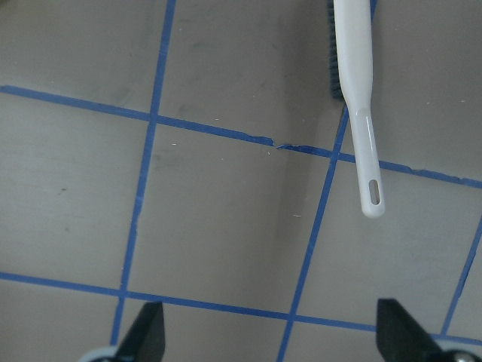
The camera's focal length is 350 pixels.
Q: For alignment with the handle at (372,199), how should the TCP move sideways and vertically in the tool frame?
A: Right 13.7 centimeters, up 1.4 centimeters.
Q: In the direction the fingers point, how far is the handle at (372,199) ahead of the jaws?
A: 24.5 centimeters.
